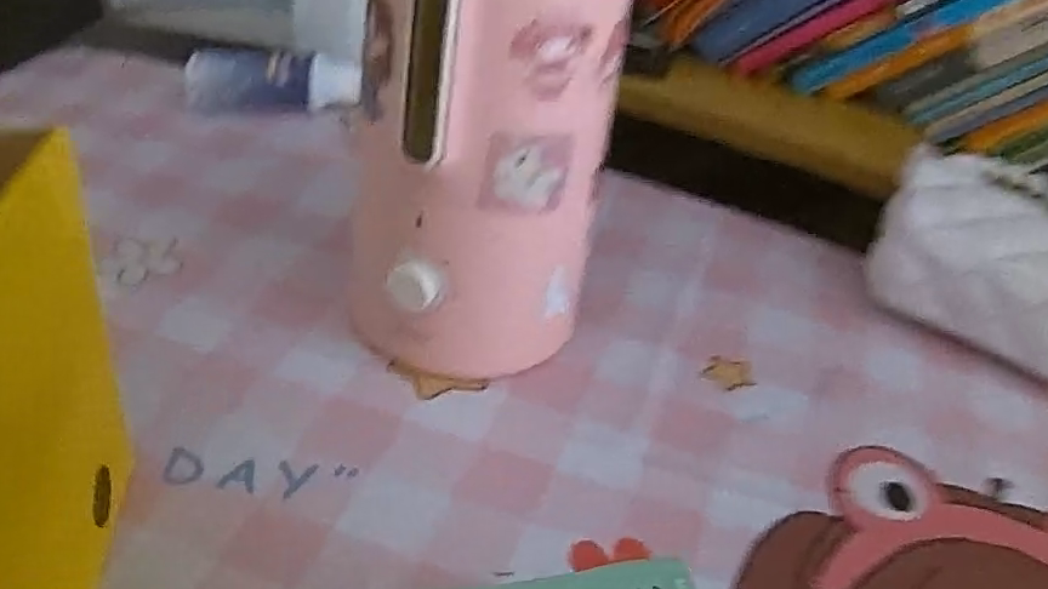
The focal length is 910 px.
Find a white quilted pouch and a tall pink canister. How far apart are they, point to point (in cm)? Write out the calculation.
White quilted pouch: pixel (1003, 270), depth ≈ 33.9 cm
Tall pink canister: pixel (488, 131), depth ≈ 25.4 cm
Offset across the image ≈ 21.3 cm
Depth offset = 33.9 − 25.4 = 8.5 cm
Total distance = √(offset across the image² + depth offset²) = √(21.3² + 8.5²) = 22.9 cm
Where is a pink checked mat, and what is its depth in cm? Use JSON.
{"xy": [761, 331], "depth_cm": 36.6}
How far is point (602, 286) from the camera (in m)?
0.373
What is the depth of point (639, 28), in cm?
47.1
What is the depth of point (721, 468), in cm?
30.3
